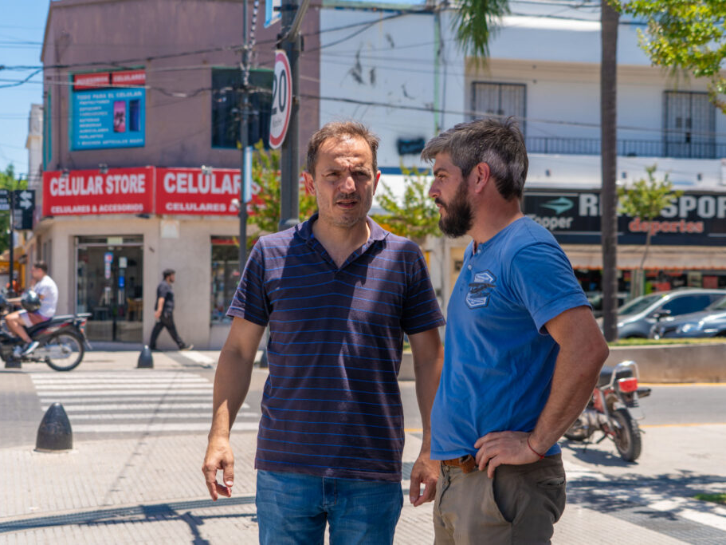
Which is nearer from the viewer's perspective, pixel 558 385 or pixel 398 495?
pixel 558 385

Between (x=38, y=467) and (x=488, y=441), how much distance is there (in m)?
6.03

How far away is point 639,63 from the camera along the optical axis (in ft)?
84.7

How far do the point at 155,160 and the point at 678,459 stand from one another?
1789cm

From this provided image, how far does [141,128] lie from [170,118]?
2.71ft

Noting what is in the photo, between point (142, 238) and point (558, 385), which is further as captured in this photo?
point (142, 238)

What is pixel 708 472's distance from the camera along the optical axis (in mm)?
8249

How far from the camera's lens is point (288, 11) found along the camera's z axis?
772 cm

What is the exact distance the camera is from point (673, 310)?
20569 mm

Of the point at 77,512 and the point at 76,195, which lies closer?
the point at 77,512

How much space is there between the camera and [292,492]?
9.94 feet

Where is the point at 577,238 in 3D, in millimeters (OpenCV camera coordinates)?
(6024, -940, 25221)

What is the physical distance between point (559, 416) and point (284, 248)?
1191 mm

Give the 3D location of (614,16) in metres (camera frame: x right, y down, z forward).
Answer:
(4.45, -4.53, 15.89)

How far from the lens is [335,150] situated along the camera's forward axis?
3226mm

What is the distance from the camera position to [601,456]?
29.3 feet

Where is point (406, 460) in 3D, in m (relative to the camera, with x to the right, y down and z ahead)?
(0.41, 1.75, 8.43)

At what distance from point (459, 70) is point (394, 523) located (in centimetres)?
2314

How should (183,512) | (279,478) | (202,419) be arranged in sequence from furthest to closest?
(202,419) > (183,512) > (279,478)

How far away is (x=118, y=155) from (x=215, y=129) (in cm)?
269

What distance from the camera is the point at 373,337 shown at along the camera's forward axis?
3129 mm

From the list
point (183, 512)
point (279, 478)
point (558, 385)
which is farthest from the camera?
point (183, 512)

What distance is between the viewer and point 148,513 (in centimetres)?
615
